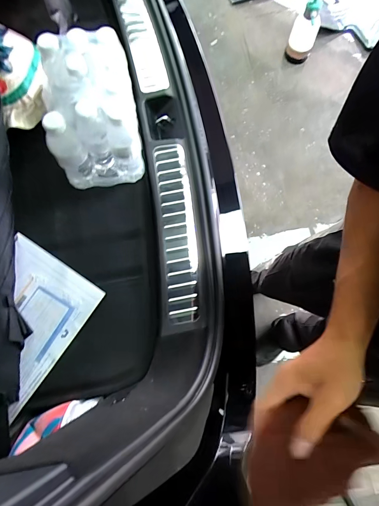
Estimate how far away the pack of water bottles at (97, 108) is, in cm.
58.4
